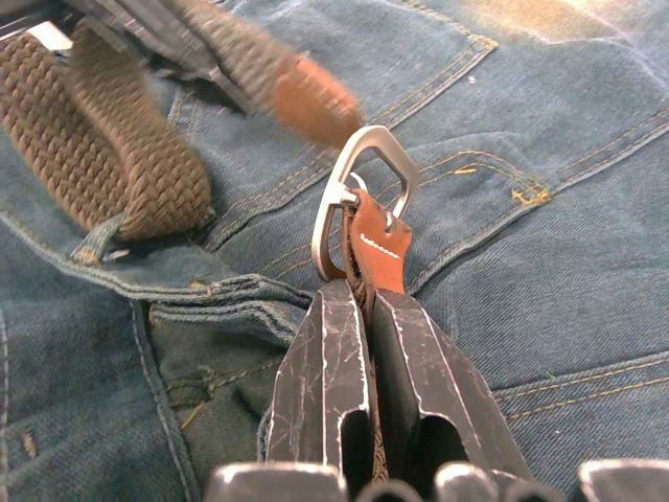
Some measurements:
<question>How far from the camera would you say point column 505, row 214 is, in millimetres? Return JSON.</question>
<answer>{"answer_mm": 173}</answer>
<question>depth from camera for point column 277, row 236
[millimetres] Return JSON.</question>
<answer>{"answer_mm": 169}</answer>
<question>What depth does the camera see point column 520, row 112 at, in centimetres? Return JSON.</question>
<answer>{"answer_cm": 20.6}</answer>
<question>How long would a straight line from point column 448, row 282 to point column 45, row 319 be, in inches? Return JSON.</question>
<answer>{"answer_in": 6.0}</answer>
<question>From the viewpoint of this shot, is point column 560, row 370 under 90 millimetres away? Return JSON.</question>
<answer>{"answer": false}</answer>
